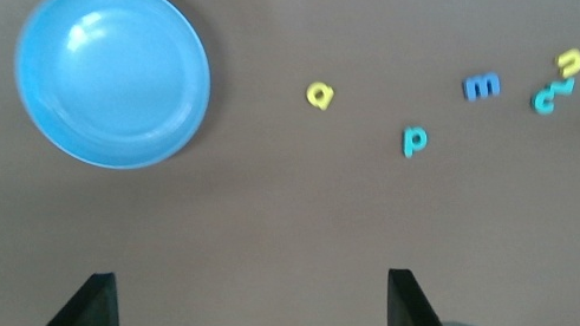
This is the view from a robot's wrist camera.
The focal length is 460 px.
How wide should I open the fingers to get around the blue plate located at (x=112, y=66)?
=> 20.2 centimetres.
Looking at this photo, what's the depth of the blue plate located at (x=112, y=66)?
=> 48.9 centimetres.
